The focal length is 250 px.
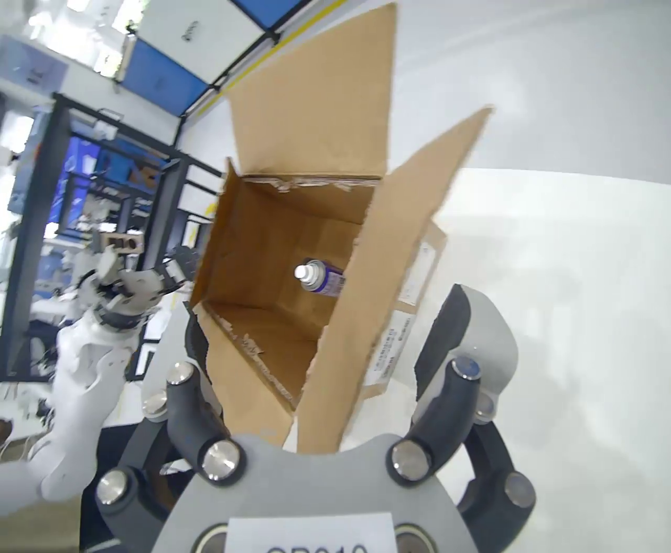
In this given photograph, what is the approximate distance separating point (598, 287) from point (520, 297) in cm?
6.5

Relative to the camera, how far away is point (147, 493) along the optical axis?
0.207 ft

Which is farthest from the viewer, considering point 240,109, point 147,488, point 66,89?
point 66,89

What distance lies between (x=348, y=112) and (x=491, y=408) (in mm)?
243

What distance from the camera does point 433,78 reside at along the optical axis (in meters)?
1.11

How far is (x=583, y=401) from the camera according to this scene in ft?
0.70

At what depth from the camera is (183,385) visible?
0.07 meters

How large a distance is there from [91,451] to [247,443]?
1.972 ft

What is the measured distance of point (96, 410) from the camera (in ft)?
1.34

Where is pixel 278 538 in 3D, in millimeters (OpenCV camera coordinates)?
(-10, 49, 46)

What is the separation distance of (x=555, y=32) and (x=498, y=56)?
198 mm

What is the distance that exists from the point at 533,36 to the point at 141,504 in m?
1.48

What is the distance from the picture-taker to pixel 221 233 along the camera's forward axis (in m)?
0.43

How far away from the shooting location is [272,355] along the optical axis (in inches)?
13.38

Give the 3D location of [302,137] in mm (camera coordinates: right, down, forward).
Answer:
(-31, -156, 280)

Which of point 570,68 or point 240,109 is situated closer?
point 240,109

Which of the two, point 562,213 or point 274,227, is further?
point 274,227

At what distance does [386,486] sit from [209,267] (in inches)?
17.52

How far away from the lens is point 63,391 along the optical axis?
386mm

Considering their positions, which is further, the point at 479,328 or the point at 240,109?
the point at 240,109

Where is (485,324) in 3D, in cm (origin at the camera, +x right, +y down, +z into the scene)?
(5.0, 1.6, 8.1)

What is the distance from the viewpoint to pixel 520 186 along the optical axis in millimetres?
280

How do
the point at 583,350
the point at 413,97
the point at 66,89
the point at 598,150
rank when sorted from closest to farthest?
the point at 583,350 → the point at 598,150 → the point at 413,97 → the point at 66,89
